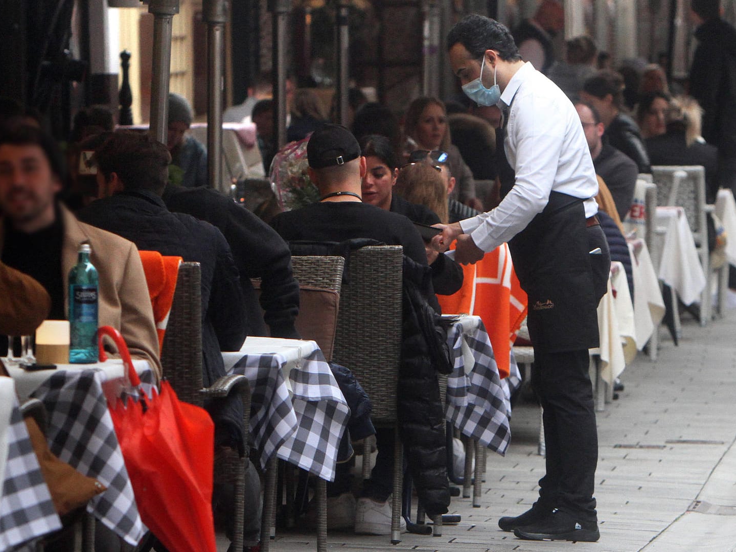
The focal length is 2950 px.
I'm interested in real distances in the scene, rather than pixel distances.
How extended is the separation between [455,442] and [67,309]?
509 cm

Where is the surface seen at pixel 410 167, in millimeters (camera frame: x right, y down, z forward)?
(165, -418, 11392)

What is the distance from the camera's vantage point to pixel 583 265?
9.11 m

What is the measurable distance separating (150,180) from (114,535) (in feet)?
3.09

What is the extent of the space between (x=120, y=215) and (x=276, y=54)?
6.35 meters

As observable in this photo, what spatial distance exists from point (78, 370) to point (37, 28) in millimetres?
7881

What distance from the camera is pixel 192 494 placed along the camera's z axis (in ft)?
21.8

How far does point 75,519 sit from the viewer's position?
20.0 ft

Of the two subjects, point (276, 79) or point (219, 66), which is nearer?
point (219, 66)

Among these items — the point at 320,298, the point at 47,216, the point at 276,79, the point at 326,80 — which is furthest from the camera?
the point at 326,80

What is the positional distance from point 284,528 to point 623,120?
29.0 ft

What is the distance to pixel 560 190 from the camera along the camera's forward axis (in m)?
9.07

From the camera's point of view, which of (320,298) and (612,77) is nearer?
(320,298)

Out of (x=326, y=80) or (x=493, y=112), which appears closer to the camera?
(x=493, y=112)

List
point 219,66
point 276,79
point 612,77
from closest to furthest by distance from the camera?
1. point 219,66
2. point 276,79
3. point 612,77

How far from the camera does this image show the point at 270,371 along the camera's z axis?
802 cm

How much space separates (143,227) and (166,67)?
232 centimetres

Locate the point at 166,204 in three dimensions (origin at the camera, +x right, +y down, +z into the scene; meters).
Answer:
(-0.65, -0.23, 9.53)

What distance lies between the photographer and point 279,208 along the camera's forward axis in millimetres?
11779

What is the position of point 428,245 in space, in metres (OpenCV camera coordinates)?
(0.20, -0.10, 9.75)

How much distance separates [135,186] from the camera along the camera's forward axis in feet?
24.6

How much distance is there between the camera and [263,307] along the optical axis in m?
8.72

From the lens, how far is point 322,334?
891 cm
